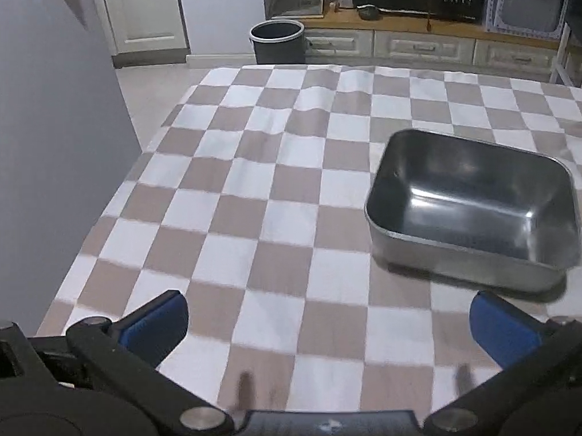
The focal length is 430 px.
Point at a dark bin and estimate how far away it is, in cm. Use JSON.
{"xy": [276, 41], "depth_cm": 167.7}
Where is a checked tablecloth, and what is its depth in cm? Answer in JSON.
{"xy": [262, 190], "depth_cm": 32.5}
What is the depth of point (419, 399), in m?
0.207
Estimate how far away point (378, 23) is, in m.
1.809
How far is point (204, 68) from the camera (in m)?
2.004
